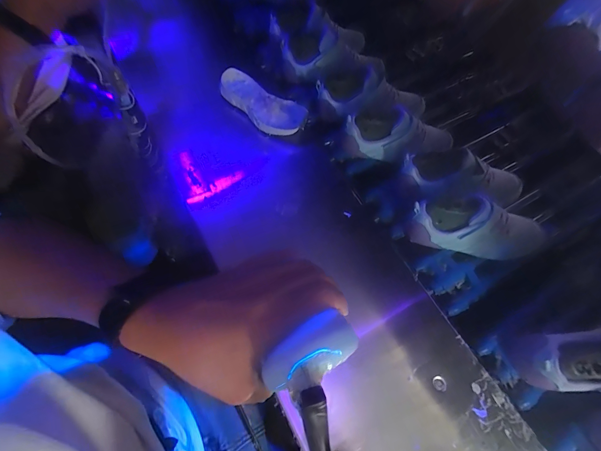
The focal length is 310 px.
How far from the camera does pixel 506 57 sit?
0.69 m

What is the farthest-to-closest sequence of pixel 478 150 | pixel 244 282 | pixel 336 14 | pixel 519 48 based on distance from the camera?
pixel 336 14 > pixel 519 48 > pixel 478 150 > pixel 244 282

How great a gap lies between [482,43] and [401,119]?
41.1 cm

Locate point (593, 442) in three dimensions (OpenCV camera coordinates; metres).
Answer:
(0.373, 0.276, 0.393)

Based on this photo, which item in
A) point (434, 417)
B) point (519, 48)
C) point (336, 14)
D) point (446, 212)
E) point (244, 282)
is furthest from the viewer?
point (336, 14)

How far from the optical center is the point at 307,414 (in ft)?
0.56

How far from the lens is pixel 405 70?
719 millimetres

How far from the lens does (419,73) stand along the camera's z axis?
2.368 feet

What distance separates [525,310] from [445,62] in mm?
565

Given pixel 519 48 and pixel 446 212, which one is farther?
pixel 519 48

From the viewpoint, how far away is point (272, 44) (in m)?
0.63

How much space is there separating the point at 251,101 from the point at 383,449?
1.782 feet

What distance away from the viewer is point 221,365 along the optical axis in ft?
0.71

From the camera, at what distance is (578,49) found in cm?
62.2

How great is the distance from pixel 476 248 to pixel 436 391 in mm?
215

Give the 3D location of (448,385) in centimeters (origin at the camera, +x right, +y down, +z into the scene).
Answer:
(18.2, 19.6, 38.0)

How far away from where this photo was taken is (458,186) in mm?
486

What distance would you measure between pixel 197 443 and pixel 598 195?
2.620ft

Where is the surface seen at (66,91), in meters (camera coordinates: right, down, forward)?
(-0.449, -0.258, 0.593)

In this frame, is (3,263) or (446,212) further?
(446,212)

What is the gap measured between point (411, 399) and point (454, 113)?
55.7 cm

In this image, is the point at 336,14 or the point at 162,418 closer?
the point at 162,418

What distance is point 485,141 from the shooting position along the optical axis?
615 millimetres
